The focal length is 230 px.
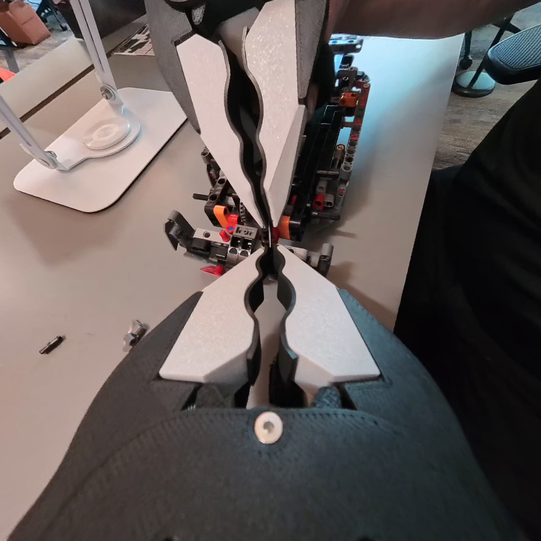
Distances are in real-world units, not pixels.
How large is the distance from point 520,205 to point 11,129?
0.467 m

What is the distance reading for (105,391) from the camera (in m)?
0.060

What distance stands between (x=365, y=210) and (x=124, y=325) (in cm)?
23.5

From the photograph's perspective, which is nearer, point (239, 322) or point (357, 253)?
point (239, 322)

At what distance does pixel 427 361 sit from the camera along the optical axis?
255mm

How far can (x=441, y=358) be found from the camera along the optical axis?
0.246m

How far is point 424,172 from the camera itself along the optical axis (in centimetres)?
22.3

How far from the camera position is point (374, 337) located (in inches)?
2.93

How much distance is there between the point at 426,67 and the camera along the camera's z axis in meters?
0.299

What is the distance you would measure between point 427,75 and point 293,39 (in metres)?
0.306

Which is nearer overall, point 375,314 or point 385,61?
point 375,314

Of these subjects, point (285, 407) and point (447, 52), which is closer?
point (285, 407)

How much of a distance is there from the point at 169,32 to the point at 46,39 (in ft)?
15.054

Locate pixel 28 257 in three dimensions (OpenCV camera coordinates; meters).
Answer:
(-0.248, -0.013, 0.233)

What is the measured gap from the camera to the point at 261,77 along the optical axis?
0.111 m

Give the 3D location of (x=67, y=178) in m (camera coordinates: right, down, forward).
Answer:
(-0.250, -0.113, 0.279)

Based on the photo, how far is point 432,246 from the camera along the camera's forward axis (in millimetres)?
289
